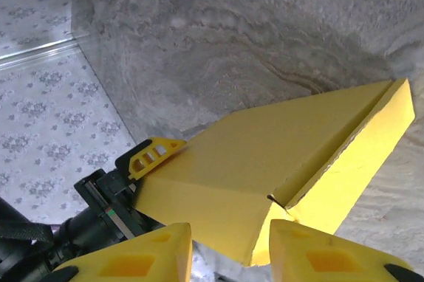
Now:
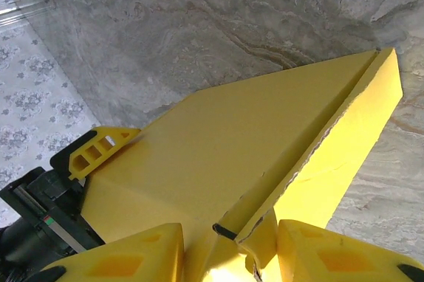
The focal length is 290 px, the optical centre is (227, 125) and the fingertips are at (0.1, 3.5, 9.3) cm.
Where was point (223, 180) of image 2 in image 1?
[269, 168]
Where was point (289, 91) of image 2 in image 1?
[317, 109]
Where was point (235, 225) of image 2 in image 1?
[284, 197]
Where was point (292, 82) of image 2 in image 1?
[320, 103]
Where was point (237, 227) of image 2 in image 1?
[285, 199]
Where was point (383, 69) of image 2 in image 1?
[398, 94]
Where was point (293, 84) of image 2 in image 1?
[321, 104]
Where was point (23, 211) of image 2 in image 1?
[91, 202]
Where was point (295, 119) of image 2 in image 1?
[324, 128]
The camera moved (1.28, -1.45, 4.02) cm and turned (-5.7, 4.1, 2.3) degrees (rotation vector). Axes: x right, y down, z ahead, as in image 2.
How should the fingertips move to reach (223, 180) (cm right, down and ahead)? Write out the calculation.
Same point in image 1: (269, 168)
Lens distortion: small
With the camera's turn undone = (269, 168) rotated by (5.7, -4.1, -2.3) degrees = (249, 137)
Disparity in y = 137 - 180 = -43 px
Pixels from centre = 137 - 125 = 12 px
Depth = (focal length * move down - pixels from centre * move ahead) / disparity = (290 * (-1.45) - 12 * 4.02) / (-43) = (-420.5 - 48.24) / (-43) = -468.74 / (-43) = 10.9 cm
Right of the camera = (x - centre x) * depth / focal length = (223 - 227) * 10.9 / 290 = -0.2 cm
Down from the camera = (y - centre y) * depth / focal length = (180 - 125) * 10.9 / 290 = 2.1 cm
From the fingertips = (right, down, depth) - fingertips = (-0.2, 2.1, 10.9) - (0.1, 3.5, 9.3) = (-0.3, -1.4, 1.6) cm
Between the fingers? no
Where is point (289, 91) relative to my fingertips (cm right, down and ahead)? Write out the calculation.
Same point in image 1: (317, 109)
Lens distortion: small
With the camera's turn undone = (317, 109) rotated by (5.7, -4.1, -2.3) degrees = (294, 77)
Disparity in y = 77 - 91 = -14 px
Pixels from centre = 77 - 125 = -48 px
Depth = (focal length * move down - pixels from centre * move ahead) / disparity = (290 * (-1.45) - (-48) * 4.02) / (-14) = (-420.5 - (-192.96)) / (-14) = -227.54 / (-14) = 16.3 cm
Right of the camera = (x - centre x) * depth / focal length = (289 - 227) * 16.3 / 290 = 3.5 cm
Down from the camera = (y - centre y) * depth / focal length = (91 - 125) * 16.3 / 290 = -1.9 cm
From the fingertips = (right, down, depth) - fingertips = (3.5, -1.9, 16.3) - (0.1, 3.5, 9.3) = (3.4, -5.4, 7.0) cm
Between the fingers? no
